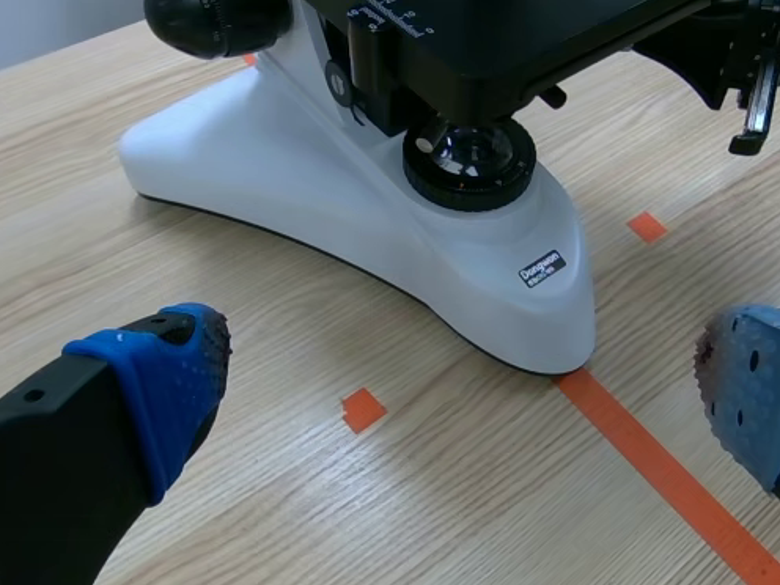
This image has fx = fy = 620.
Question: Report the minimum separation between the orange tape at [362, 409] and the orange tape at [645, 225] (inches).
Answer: 8 inches

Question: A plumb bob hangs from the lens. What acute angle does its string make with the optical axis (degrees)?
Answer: 36°

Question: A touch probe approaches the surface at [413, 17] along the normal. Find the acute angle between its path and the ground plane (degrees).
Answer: 86°

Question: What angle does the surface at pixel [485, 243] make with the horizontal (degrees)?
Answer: 28°

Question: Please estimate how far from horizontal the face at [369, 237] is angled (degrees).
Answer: 81°

